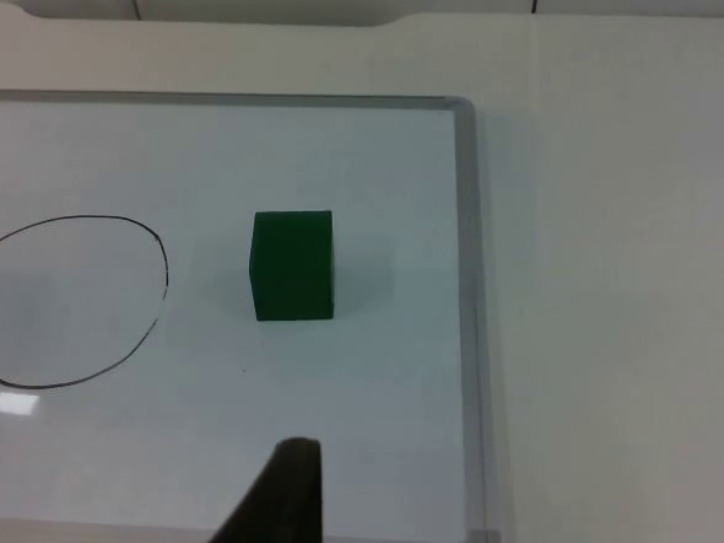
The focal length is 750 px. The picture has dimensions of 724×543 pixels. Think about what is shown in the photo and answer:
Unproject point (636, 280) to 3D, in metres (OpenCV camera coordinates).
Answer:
(0.177, 0.006, 0.488)

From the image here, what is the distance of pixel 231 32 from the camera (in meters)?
0.71

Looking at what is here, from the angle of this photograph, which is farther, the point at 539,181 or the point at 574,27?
the point at 574,27

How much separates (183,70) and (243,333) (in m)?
0.31

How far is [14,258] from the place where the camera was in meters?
0.52

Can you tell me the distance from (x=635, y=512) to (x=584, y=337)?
0.368ft

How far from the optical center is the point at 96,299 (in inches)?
19.19

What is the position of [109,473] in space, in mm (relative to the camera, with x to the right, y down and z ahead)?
(-136, 109, 403)

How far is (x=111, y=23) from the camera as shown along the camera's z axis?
73.0 cm

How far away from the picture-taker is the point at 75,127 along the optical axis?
2.015 ft

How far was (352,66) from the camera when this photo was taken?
2.188 feet

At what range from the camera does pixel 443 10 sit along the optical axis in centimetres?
73.6

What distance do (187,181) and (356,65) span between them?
0.20 m

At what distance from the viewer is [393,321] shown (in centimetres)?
46.7

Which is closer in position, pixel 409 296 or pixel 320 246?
pixel 320 246

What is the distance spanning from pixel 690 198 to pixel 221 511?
1.258 feet

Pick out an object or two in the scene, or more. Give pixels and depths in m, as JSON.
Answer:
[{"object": "green cube", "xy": [293, 264], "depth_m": 0.434}]

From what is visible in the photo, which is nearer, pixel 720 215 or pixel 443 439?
pixel 443 439
